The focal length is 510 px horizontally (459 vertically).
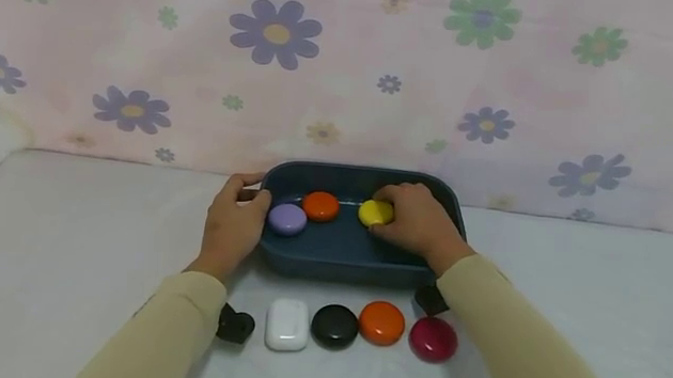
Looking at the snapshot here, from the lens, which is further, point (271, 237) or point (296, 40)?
point (271, 237)

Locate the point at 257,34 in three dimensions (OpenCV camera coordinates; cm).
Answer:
(-8.5, -18.2, 52.5)

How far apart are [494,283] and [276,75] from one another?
0.331 metres

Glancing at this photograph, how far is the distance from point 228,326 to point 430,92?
352mm

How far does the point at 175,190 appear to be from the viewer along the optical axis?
68.0cm

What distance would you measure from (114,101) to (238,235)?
0.247 m

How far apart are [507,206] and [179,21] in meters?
0.504

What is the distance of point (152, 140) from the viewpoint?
2.261 feet

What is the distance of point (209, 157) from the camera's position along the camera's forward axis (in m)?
0.708

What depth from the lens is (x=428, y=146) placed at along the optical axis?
65.3cm

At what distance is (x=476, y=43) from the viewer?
20.46 inches

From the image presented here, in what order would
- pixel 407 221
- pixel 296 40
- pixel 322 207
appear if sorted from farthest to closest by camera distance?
pixel 322 207 → pixel 407 221 → pixel 296 40

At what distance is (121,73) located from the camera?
589 mm

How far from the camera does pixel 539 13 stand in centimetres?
49.4

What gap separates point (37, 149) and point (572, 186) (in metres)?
0.751

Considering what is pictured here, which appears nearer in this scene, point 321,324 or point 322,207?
point 321,324

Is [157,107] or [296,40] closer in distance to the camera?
[296,40]

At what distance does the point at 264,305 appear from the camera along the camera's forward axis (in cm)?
57.0

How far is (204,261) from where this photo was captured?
53.5 centimetres

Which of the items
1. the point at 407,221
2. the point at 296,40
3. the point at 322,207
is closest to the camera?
the point at 296,40

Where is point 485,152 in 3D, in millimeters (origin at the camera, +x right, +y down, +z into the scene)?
(191, -53, 655)

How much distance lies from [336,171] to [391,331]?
23.0cm

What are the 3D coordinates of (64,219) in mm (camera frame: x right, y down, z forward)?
(-334, 40, 633)
